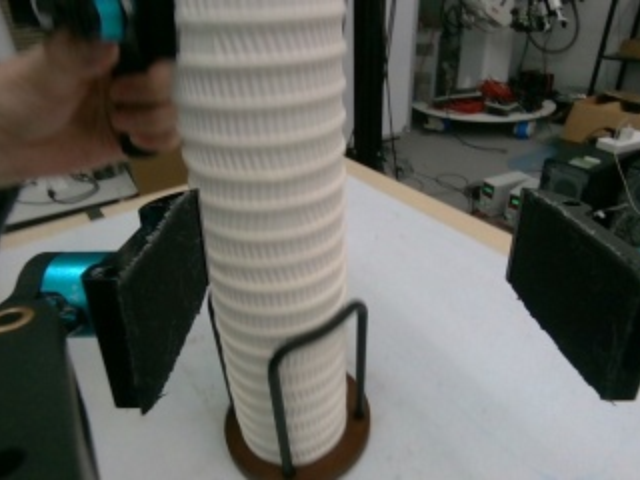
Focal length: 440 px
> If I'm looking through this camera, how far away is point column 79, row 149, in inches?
about 10.4 inches
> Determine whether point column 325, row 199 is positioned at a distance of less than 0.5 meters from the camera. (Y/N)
Y
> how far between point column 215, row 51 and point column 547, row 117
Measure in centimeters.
about 336.6 centimeters
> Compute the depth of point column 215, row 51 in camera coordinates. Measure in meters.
about 0.159 meters
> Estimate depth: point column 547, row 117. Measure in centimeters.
about 300.1 centimeters
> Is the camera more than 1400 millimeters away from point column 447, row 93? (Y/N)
Y
